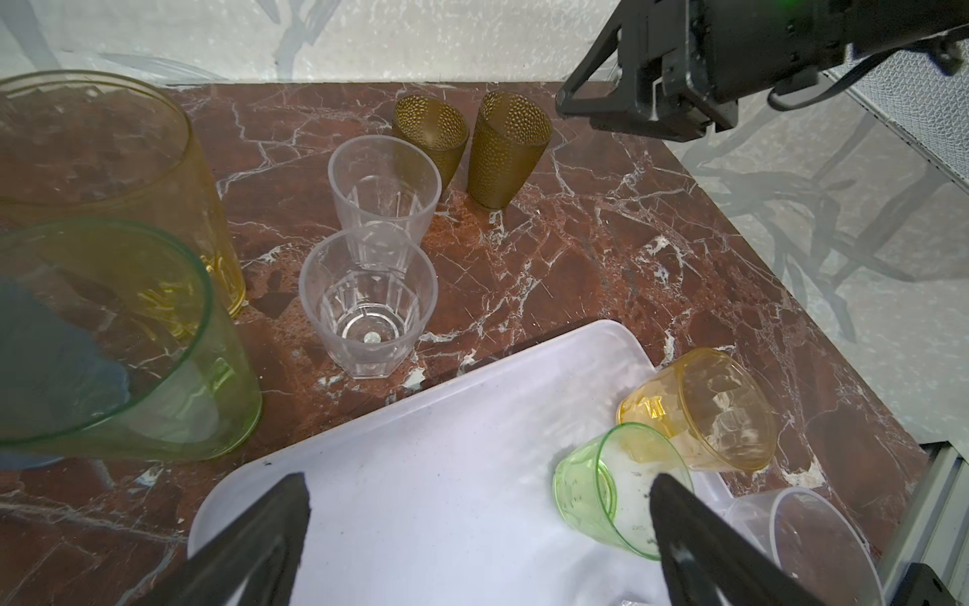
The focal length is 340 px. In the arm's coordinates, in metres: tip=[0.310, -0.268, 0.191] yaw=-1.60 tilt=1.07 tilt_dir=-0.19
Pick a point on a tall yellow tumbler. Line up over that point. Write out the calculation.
Tall yellow tumbler: pixel (104, 173)
Where the gripper would land: (408, 519)
Error right in the picture ≈ -0.190 m
Error up in the picture ≈ 0.143 m
Picture right, in the arm's axes = (cos(yaw), sin(yaw)) = (cos(-1.60), sin(-1.60)) = (-0.029, -1.000)
Picture up, in the arm's axes = (-sin(yaw), cos(yaw)) = (1.000, -0.029)
Move = error right × picture right + error up × picture up = -0.190 × (-0.029, -1.000) + 0.143 × (1.000, -0.029) = (0.149, 0.186) m
Target = tip + move = (0.310, -0.268) + (0.149, 0.186) = (0.459, -0.082) m
Length of the move = √(0.149² + 0.186²) = 0.238 m
Lined up to begin with (within 0.02 m)? 0.238 ≥ 0.02, so no
